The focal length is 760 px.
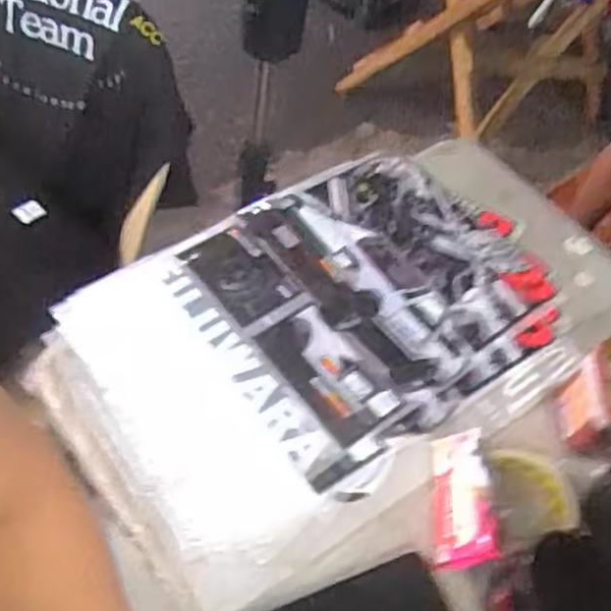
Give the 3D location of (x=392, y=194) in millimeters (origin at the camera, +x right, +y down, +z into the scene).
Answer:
(101, -131, 903)

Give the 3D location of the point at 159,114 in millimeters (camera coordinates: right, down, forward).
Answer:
(-199, -260, 1014)

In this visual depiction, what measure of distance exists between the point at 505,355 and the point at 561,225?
0.676 ft

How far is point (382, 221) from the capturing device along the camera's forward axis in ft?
2.865

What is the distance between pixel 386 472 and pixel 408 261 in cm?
24.8

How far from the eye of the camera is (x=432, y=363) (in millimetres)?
779

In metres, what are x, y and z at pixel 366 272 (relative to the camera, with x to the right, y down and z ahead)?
(0.066, -0.037, 0.836)

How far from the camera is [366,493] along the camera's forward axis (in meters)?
0.690

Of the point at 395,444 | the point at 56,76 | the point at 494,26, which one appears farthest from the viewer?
the point at 494,26

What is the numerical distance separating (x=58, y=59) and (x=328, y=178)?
427 millimetres

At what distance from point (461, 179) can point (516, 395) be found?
0.307m

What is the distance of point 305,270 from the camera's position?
819 mm

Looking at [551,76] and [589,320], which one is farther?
[551,76]

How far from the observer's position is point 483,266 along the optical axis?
0.859 metres

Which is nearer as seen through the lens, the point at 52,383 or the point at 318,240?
the point at 52,383

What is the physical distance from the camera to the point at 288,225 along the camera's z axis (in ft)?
2.817

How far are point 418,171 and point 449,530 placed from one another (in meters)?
0.443

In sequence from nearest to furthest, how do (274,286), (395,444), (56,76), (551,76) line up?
1. (395,444)
2. (274,286)
3. (56,76)
4. (551,76)

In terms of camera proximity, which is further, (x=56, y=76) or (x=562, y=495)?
(x=56, y=76)

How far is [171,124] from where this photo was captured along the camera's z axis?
101.2 centimetres

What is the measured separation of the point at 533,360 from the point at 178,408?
1.197 ft

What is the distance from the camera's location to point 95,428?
67.3 cm

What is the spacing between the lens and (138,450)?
0.675 m
